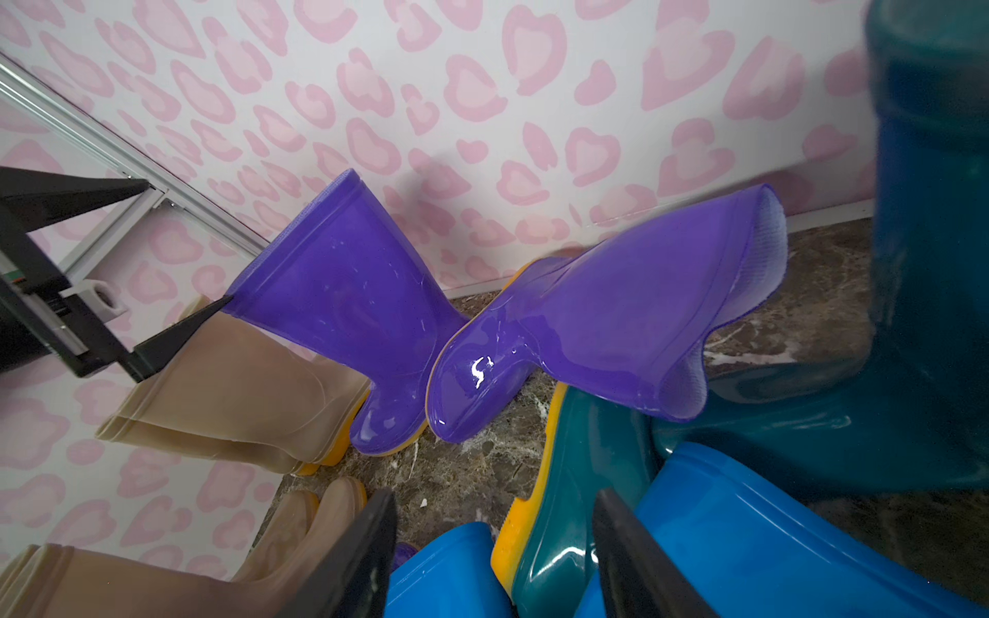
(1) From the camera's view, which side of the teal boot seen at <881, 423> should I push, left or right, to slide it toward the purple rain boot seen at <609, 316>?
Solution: right
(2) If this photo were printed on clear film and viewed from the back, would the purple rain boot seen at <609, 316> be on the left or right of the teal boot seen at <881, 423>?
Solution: right
